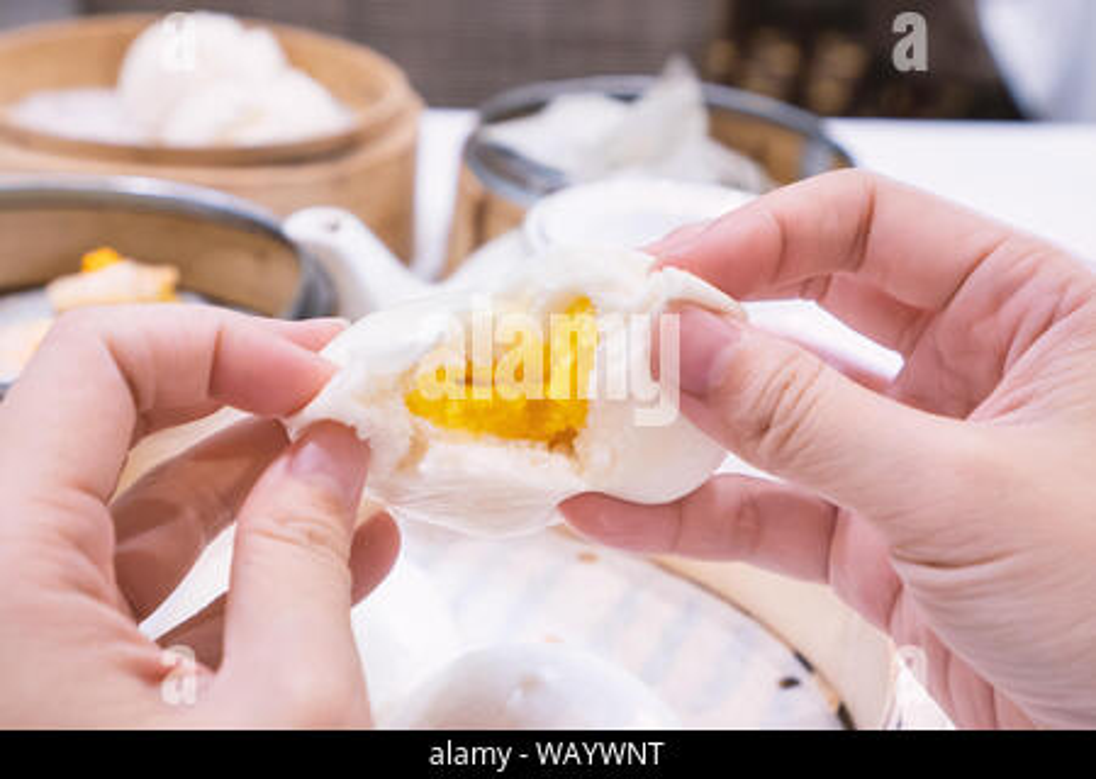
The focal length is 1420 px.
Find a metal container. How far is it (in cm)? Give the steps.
Pixel: (527, 178)
Edge pixels: (459, 183), (819, 120)
Size in pixels = √((819 − 459)² + (183 − 120)²) = 365 px
Real size ≈ 15.5 cm
Depth = focal length × real size / size in pixels = 1420 × 15.5 / 365 = 60.3 cm
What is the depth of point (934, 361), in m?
0.411
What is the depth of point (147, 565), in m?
0.346
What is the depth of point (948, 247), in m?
0.387
